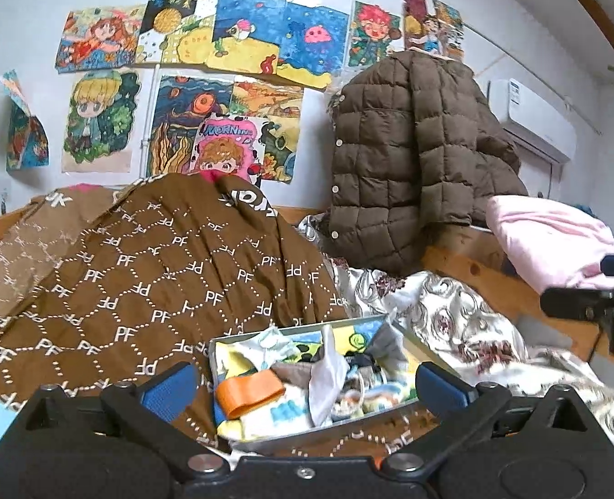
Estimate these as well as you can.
**Question:** How distant is the spot at <167, 78> from the spot at <158, 158> (m)? Roughly is fine. Format: JSON
**Answer:** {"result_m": 0.29}

**Question:** What's the depth of the spot at <541, 270> in this frame (m)? Roughly is fine. Format: JSON
**Answer:** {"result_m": 0.53}

**Question:** Work out how far the spot at <557, 83> is from the camera's viewpoint. Give it in m. Roughly is fine. Format: JSON
**Answer:** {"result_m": 1.73}

**Question:** From where the camera stands, is the spot at <167, 78> or the spot at <442, 394> closer? Format: JSON
**Answer:** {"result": "spot at <442, 394>"}

**Question:** How far into the scene is the spot at <381, 128>, counting from the camera (m)? Roughly is fine. Format: JSON
**Answer:** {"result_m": 0.89}

**Question:** More than 0.2 metres between the camera and the spot at <510, 302>? Format: JSON
**Answer:** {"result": true}

**Question:** What is the depth value of the spot at <158, 158> (m)? Roughly is fine. Format: JSON
**Answer:** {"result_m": 1.08}

